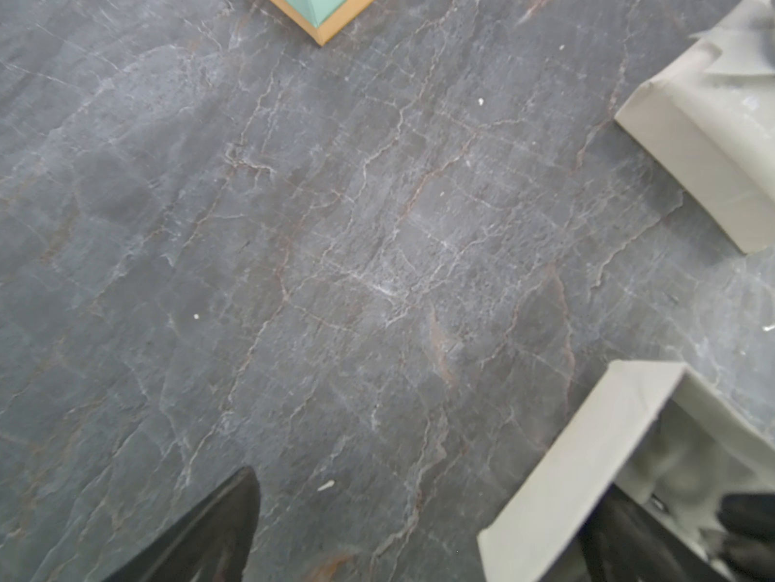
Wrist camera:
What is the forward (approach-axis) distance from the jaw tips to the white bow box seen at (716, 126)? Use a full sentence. To be level with the white bow box seen at (716, 126), the gripper must still advance 6.6 centimetres.
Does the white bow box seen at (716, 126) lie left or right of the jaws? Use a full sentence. From the hand's current position, the white bow box seen at (716, 126) is to the right.
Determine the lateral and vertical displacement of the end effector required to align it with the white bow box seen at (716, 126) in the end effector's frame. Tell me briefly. Shift 10.6 centimetres right and 8.5 centimetres up.
